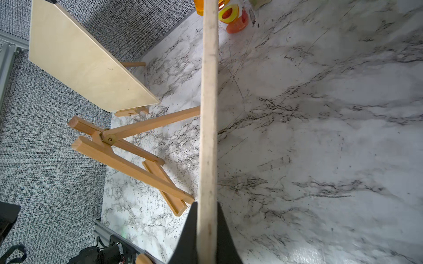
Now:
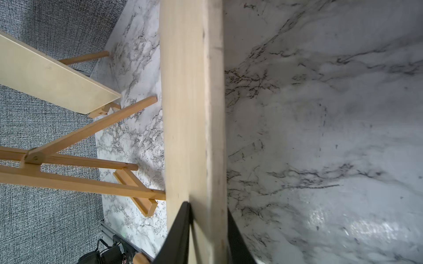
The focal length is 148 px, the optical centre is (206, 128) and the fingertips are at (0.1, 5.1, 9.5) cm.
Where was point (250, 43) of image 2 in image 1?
[287, 83]
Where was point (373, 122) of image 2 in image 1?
[377, 153]
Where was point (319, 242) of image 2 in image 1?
[333, 241]
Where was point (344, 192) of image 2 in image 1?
[354, 201]
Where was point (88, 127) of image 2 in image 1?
[146, 123]
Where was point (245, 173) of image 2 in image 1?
[272, 182]
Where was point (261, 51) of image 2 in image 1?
[295, 90]
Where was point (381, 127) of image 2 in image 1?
[381, 157]
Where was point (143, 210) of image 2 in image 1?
[174, 209]
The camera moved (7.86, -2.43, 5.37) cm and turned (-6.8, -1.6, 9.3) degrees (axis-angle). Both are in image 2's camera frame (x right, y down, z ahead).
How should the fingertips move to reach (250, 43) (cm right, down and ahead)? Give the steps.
Match in image 1: (287, 83)
Lens distortion: small
Without the rotation = (287, 83) rotated by (6.8, 1.6, -9.3) degrees = (286, 48)
Disparity in x = 286 - 250 = 36 px
Pixels from centre = 286 - 206 = 80 px
Depth = (focal length * move right - pixels from centre * move ahead) / disparity = (148 * 7.86 - 80 * 5.37) / 36 = (1163.28 - 429.6) / 36 = 733.68 / 36 = 20.4 cm
Right of the camera: about 6.2 cm
Down from the camera: about -11.0 cm
From the fingertips = (right, down, depth) - fingertips = (6.2, -11.0, 20.4) - (0.1, 5.1, 9.5) = (6.1, -16.1, 10.9) cm
Is that point where the fingertips would close? no
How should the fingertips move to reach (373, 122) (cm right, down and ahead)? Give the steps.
Match in image 1: (377, 153)
Lens distortion: small, but non-square pixels can throw off triangulation
Estimated depth: about 13.1 cm
Right of the camera: about 14.9 cm
Down from the camera: about -0.4 cm
From the fingertips = (right, down, depth) - fingertips = (14.9, -0.4, 13.1) - (0.1, 5.1, 9.5) = (14.8, -5.5, 3.6) cm
Is that point where the fingertips would close? no
